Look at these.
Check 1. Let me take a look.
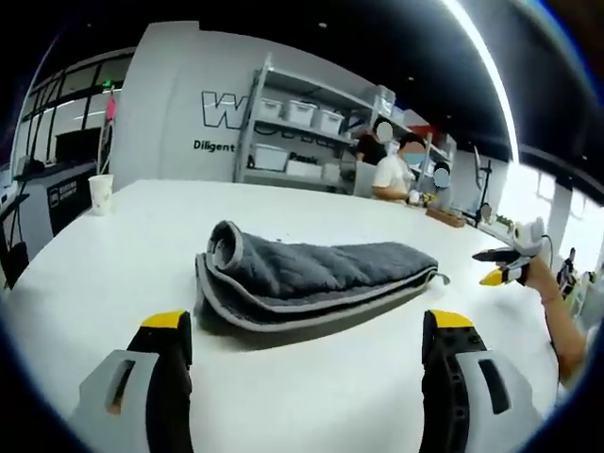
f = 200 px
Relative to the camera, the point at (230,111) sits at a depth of 2.042 meters.
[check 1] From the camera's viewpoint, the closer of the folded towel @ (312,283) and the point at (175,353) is the point at (175,353).
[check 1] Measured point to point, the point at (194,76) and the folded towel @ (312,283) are 2.694 meters apart.
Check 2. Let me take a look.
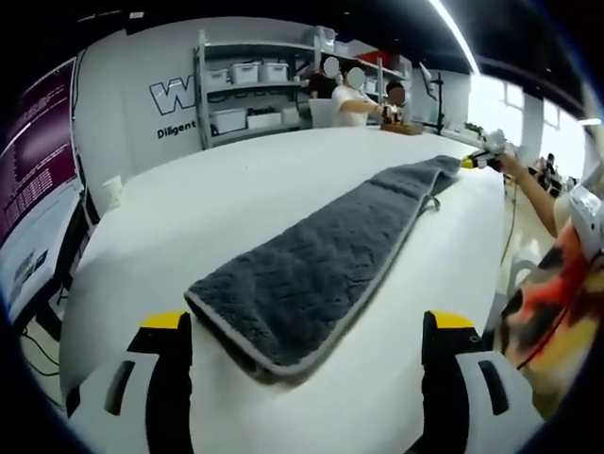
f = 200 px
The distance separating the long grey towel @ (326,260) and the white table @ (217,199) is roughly 0.277 meters.
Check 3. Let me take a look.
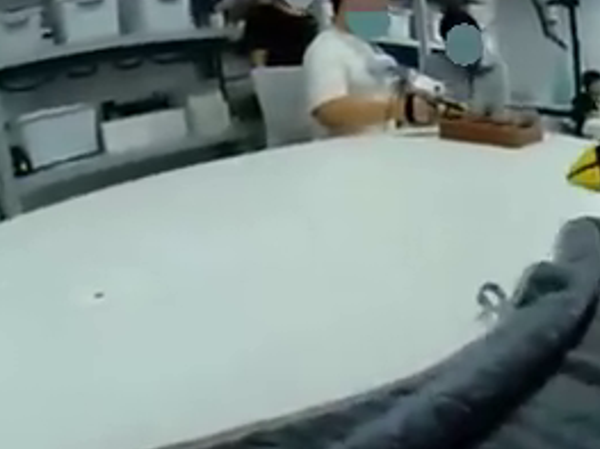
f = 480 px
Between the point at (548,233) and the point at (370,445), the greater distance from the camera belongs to the point at (548,233).
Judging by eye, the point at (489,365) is 0.249 meters from the camera.
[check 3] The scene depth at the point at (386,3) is 1.659 meters.
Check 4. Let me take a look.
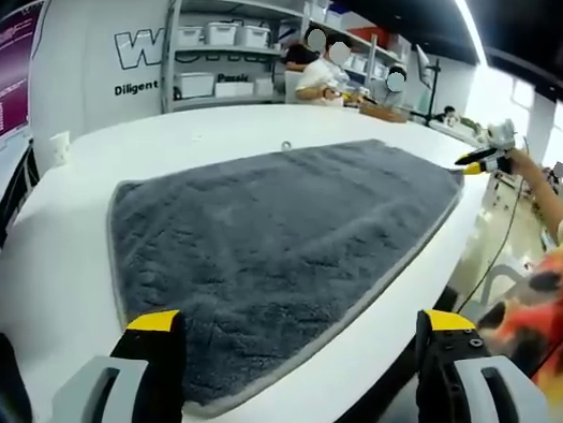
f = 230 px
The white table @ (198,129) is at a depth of 0.631 meters.
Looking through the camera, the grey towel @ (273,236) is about 0.230 meters away.
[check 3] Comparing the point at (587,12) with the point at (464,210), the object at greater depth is the point at (587,12).
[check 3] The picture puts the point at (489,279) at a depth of 0.427 meters.
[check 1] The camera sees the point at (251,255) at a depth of 0.177 meters.
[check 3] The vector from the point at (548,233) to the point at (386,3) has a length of 1.382 meters.
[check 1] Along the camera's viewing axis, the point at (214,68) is 1.691 meters out.
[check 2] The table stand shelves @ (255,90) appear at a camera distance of 2.299 meters.
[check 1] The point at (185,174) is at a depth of 2.074 meters.
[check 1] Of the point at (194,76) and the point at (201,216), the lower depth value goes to the point at (201,216).
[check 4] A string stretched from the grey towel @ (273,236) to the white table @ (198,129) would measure 0.544 meters.
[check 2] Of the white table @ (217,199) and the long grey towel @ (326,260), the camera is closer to the long grey towel.
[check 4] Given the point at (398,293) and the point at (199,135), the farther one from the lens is the point at (199,135).
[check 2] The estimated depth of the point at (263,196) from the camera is 0.363 meters.
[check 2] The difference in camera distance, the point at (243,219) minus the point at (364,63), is -2.027 meters.
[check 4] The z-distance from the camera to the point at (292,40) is 2.565 meters.
